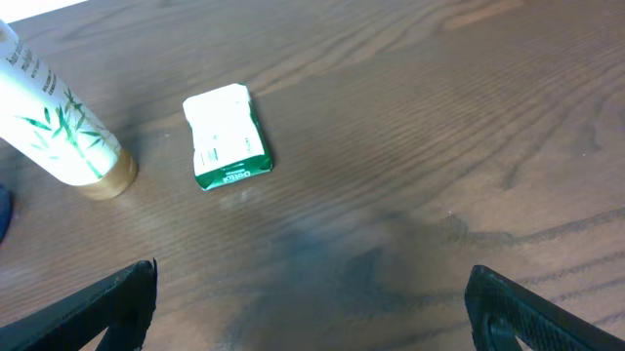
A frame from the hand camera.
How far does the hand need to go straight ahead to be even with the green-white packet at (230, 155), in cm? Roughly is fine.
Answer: That'd be 15 centimeters.
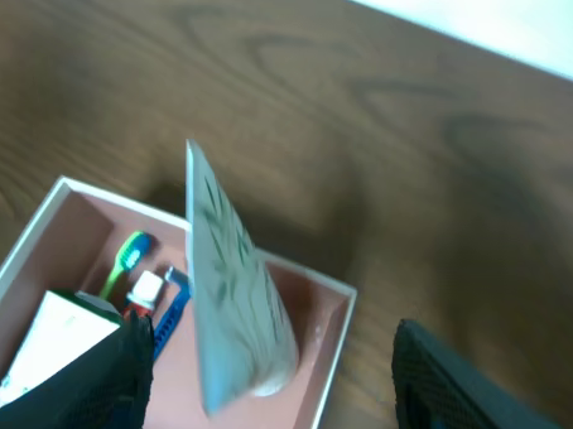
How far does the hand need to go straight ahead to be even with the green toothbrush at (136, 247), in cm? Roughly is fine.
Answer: That'd be 19 centimeters.
